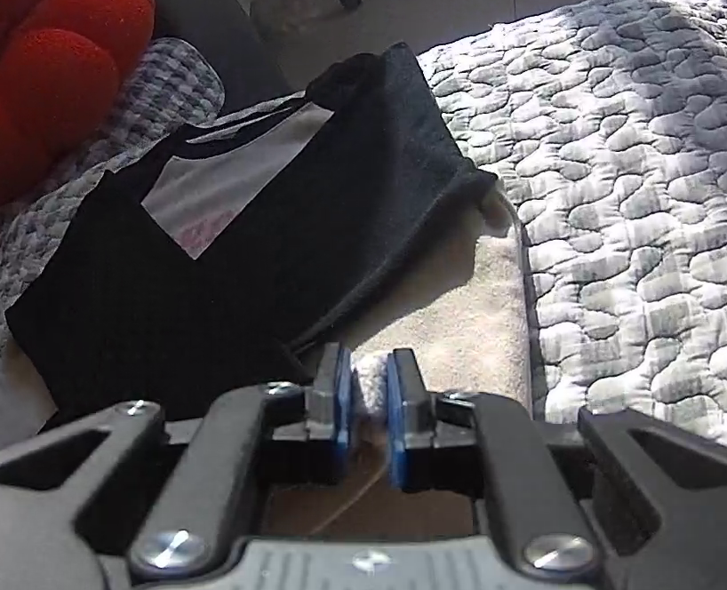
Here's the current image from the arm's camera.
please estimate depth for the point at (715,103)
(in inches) 11.6 inches
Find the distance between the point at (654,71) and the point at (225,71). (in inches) 28.4 inches
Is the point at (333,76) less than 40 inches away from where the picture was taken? yep
